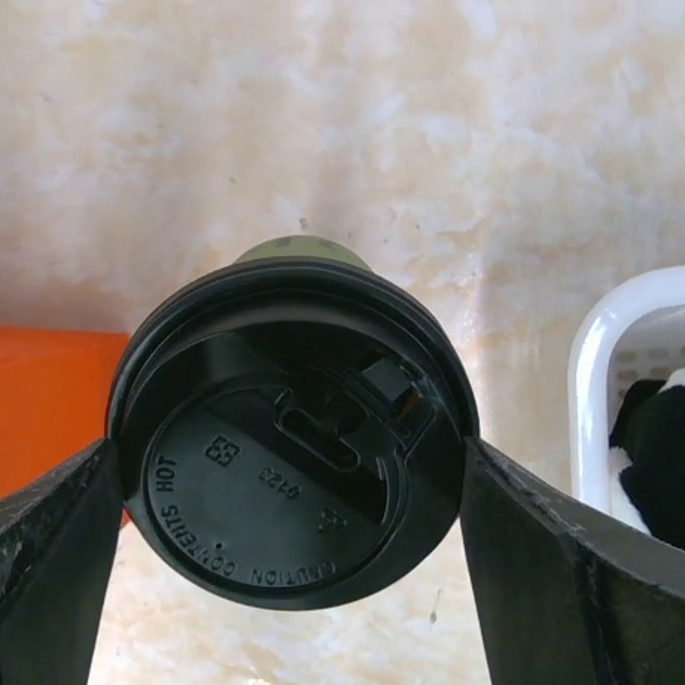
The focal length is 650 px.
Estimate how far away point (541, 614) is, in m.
0.095
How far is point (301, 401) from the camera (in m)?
0.136
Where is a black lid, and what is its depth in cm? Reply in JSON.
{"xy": [295, 416], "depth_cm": 13.7}
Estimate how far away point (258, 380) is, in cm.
13.4
